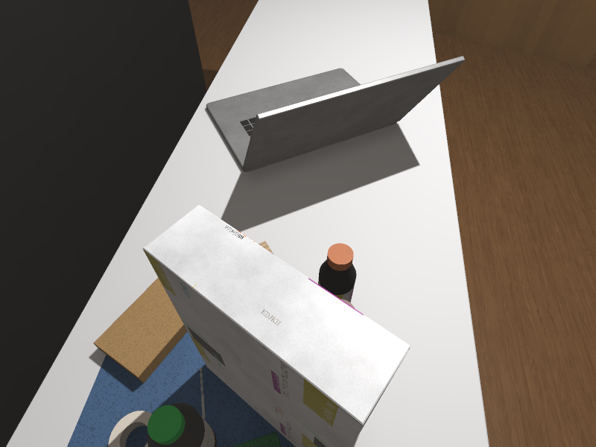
Operator: In this picture, how far from the camera is the spot at pixel (418,40)?
Robot: Roughly 1.062 m
Operator: depth of the laptop at (319,113) relative to the box at (144,333), how much more
Robot: Roughly 0.080 m
Operator: Along the viewing direction, how far away is the spot at pixel (372,171)?
Robot: Roughly 0.725 m
